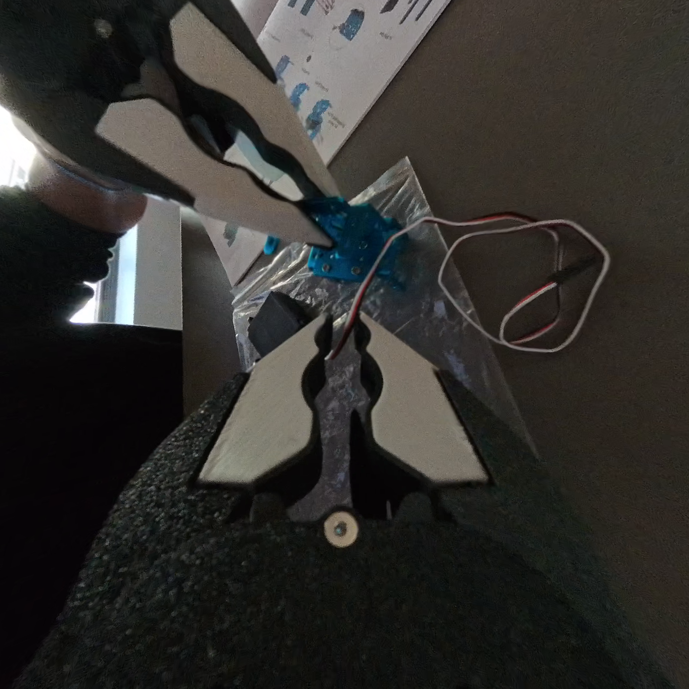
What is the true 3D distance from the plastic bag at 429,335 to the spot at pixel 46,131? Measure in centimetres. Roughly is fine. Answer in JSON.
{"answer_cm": 18}

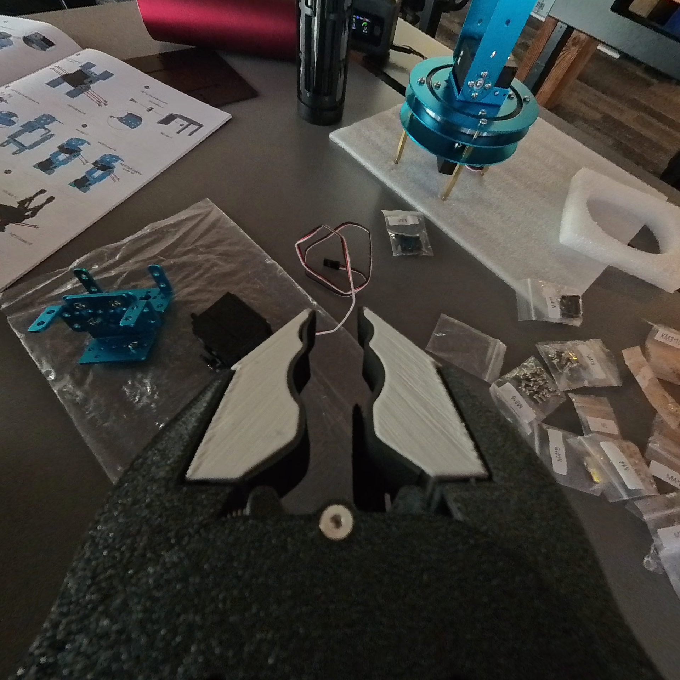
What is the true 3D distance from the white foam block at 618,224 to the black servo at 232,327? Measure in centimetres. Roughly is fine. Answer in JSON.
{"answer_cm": 42}

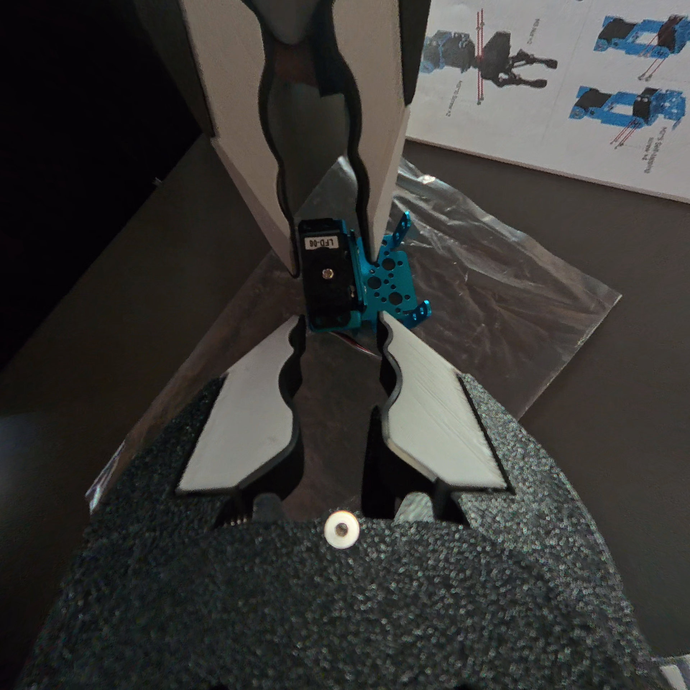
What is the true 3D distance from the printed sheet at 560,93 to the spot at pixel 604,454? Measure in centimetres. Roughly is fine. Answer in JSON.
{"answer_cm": 20}

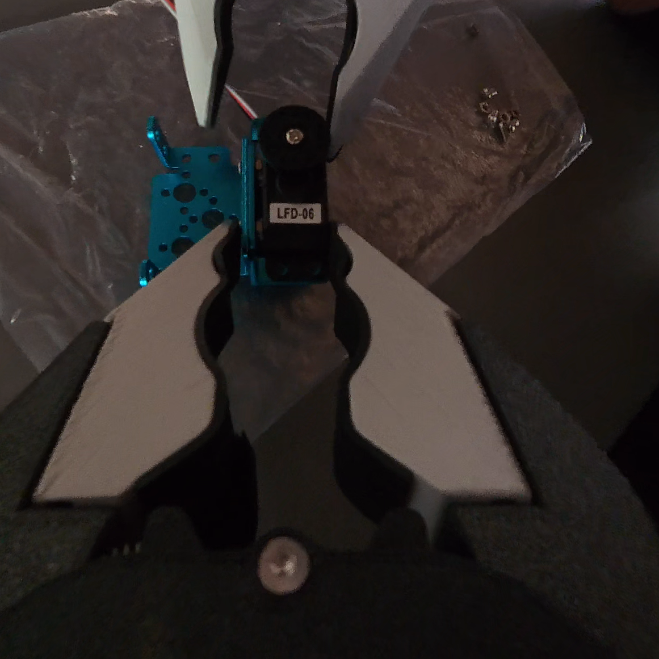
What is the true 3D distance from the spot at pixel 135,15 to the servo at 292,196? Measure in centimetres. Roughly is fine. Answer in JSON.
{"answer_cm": 12}

